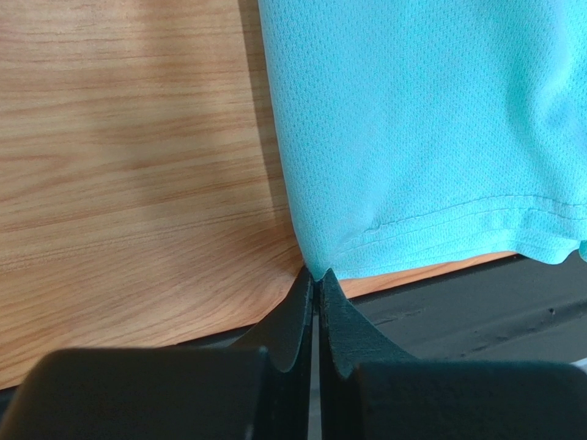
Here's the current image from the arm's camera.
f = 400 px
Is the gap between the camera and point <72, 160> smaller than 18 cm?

Yes

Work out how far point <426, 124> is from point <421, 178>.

2.0 cm

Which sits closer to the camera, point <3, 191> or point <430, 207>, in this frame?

Point <3, 191>

